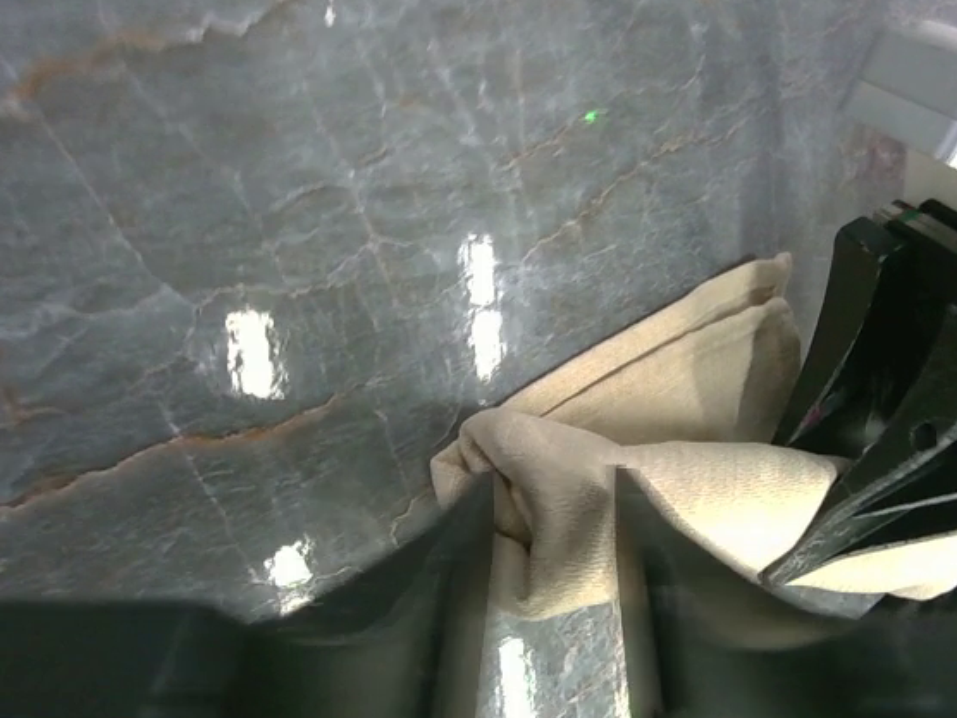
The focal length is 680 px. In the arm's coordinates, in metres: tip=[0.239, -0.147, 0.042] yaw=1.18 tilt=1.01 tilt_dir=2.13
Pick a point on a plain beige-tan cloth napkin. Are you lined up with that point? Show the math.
Plain beige-tan cloth napkin: pixel (675, 400)
Going straight down, the gripper lands at: (469, 463)
Error right in the image ~ 0.090 m
Error up in the image ~ 0.008 m
Image right, in the arm's axes = (cos(yaw), sin(yaw)) = (cos(1.18), sin(1.18)) = (0.381, 0.925)
Image up, in the arm's axes = (-sin(yaw), cos(yaw)) = (-0.925, 0.381)
Move = error right * image right + error up * image up = 0.090 * (0.381, 0.925) + 0.008 * (-0.925, 0.381) = (0.027, 0.086) m
Target = tip + move = (0.239, -0.147) + (0.027, 0.086) = (0.266, -0.061) m
Distance to move = sqrt(0.027**2 + 0.086**2) = 0.090 m
Lined up (within 0.02 m)? 0.090 >= 0.02, so no
